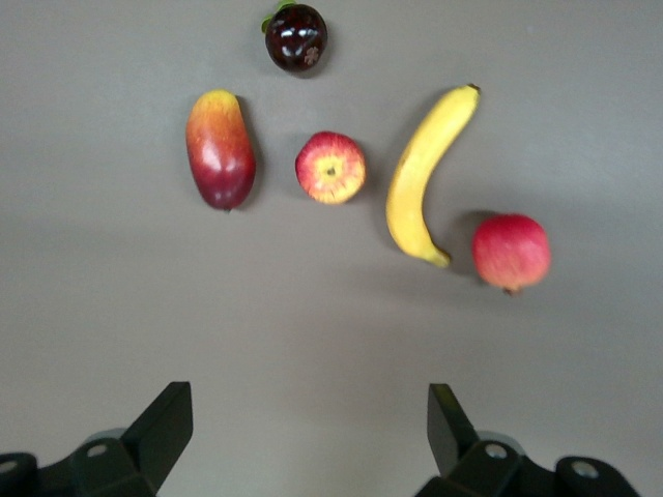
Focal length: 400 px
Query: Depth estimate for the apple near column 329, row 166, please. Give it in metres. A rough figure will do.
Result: About 0.39 metres.
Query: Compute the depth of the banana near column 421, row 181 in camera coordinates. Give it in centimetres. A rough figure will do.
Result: About 41 centimetres.
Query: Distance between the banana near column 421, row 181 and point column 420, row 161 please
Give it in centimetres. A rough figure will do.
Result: About 2 centimetres.
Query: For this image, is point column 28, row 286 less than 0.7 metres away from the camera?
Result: Yep.
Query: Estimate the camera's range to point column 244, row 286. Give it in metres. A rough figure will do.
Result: About 0.49 metres.
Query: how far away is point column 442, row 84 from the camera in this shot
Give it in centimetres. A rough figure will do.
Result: About 42 centimetres.
